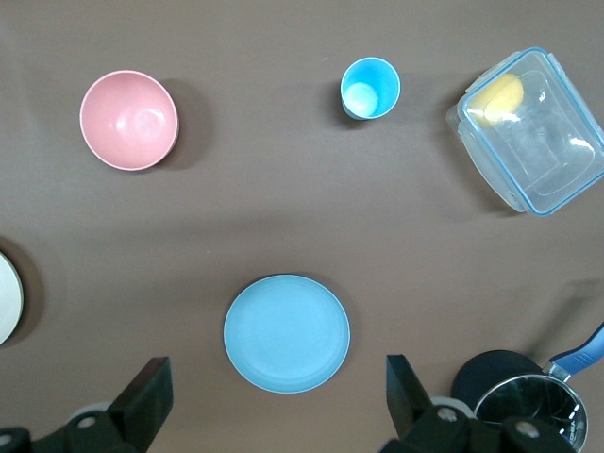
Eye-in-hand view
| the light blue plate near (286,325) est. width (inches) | 8.0 |
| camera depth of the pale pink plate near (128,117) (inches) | 21.5 |
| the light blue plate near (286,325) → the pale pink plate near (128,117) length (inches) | 16.0 |
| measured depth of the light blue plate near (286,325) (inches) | 23.6 |
